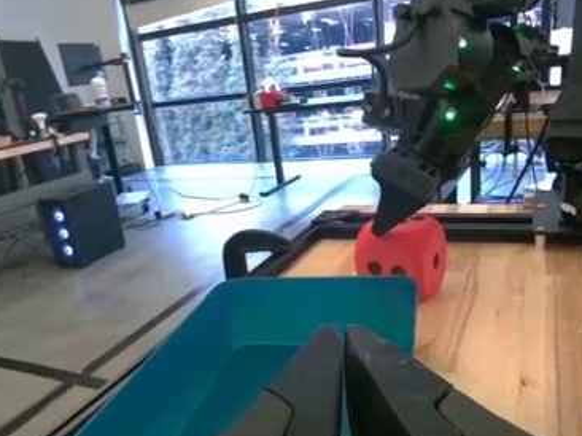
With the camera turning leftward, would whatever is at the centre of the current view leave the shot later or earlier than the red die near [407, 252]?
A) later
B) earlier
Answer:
A)
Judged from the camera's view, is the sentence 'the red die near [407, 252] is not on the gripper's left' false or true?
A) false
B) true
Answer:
B)
